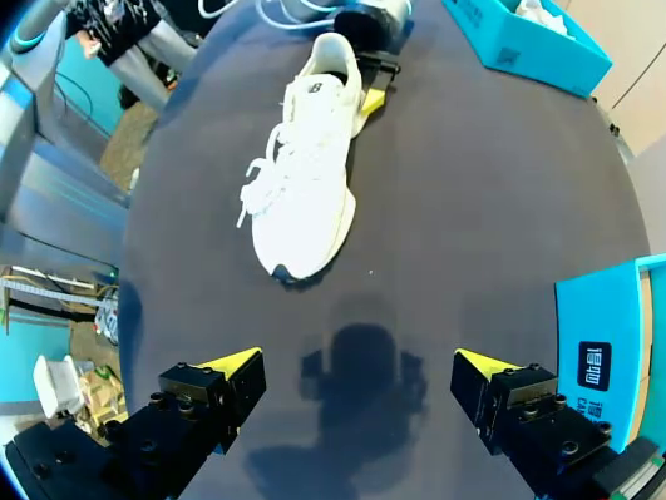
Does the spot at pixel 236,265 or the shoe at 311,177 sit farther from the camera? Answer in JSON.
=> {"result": "spot at pixel 236,265"}
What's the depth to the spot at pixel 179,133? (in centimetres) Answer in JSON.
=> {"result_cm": 38.2}
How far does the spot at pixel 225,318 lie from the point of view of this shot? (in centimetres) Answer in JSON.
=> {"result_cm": 29.2}
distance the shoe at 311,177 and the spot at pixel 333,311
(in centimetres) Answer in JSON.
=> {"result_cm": 14.1}
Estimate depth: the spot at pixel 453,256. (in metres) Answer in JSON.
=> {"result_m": 0.278}
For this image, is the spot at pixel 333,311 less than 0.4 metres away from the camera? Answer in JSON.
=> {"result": true}
